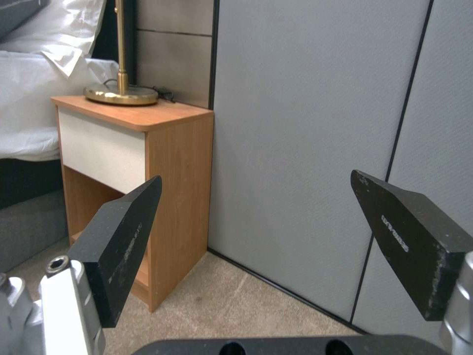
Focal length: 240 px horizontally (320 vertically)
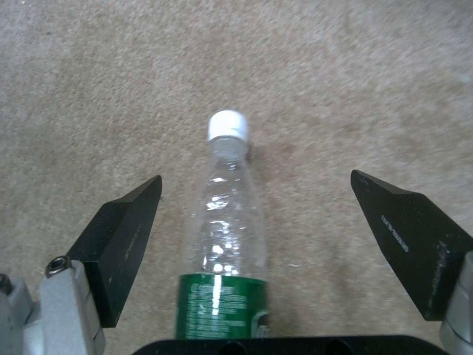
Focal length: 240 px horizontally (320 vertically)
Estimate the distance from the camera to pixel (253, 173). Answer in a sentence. Seen from the camera, pixel (253, 173) lies at a depth of 8.4 inches.
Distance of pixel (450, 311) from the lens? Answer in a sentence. From the viewpoint of this photo, pixel (450, 311) is 3.0 inches away.
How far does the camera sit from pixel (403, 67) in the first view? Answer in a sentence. The camera is separated from pixel (403, 67) in the first view by 22.8 inches.
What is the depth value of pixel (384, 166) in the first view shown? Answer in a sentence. The distance between the lens and pixel (384, 166) in the first view shown is 25.1 inches.
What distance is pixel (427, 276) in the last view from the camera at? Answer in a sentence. The camera is separated from pixel (427, 276) in the last view by 3.2 inches.
